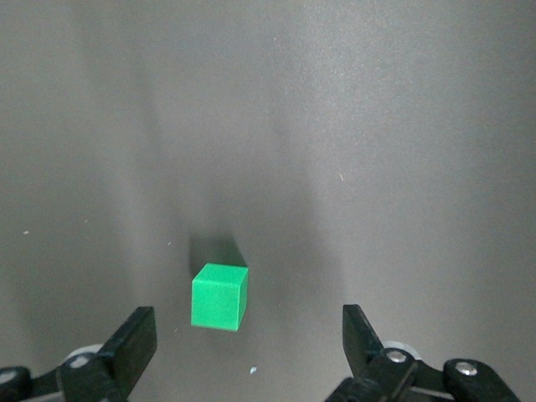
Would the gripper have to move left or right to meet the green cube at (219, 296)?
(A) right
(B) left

B

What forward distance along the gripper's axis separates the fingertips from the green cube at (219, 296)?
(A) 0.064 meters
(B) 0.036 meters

A

